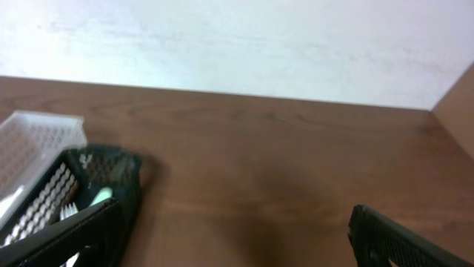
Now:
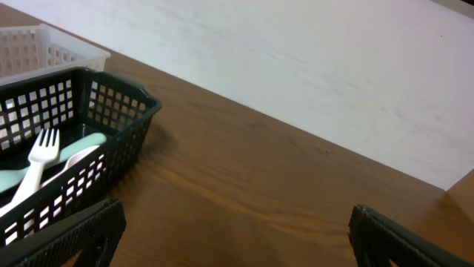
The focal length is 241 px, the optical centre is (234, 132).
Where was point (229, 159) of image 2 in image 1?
[217, 165]
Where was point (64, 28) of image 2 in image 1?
[31, 76]
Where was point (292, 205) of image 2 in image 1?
[278, 189]
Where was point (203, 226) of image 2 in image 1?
[207, 239]
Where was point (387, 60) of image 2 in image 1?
[344, 12]
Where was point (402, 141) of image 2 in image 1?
[379, 80]
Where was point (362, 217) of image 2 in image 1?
on the gripper
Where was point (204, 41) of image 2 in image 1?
[161, 49]
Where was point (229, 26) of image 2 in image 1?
[179, 28]
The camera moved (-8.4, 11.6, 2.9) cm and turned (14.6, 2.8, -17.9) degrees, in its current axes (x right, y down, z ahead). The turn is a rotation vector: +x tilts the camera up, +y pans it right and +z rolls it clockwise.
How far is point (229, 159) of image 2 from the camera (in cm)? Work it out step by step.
Match in image 1: (217, 165)
Lens distortion: small
Corrected for the turn = (217, 165) rotated by (-14.6, -2.8, 17.9) degrees = (184, 221)
Parallax in y = 221 - 159 = 62 px
Pixels from centre = 221 - 132 = 89 px
Depth = (focal length * move down - pixels from centre * move ahead) / parallax = (241 * 11.6 - 89 * 2.9) / 62 = (2795.6 - 258.1) / 62 = 2537.5 / 62 = 40.9 cm
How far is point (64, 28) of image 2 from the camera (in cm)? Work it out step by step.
Match in image 1: (31, 76)
Lens distortion: small
Corrected for the turn = (31, 76) rotated by (-14.6, -2.8, 17.9) degrees = (40, 77)
Parallax in y = 77 - 28 = 49 px
Pixels from centre = 77 - 132 = -55 px
Depth = (focal length * move down - pixels from centre * move ahead) / parallax = (241 * 11.6 - (-55) * 2.9) / 49 = (2795.6 - (-159.5)) / 49 = 2955.1 / 49 = 60.3 cm
